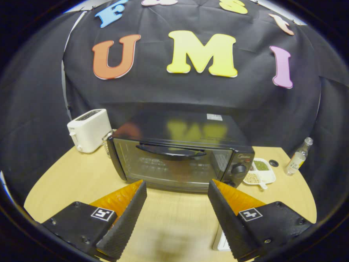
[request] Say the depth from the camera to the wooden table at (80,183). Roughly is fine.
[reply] 32 centimeters
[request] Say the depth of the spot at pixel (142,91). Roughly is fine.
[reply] 62 centimeters
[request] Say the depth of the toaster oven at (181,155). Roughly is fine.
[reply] 24 centimeters
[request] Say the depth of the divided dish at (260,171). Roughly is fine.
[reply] 37 centimeters
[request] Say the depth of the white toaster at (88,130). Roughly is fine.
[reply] 46 centimeters
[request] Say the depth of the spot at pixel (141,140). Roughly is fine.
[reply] 26 centimeters
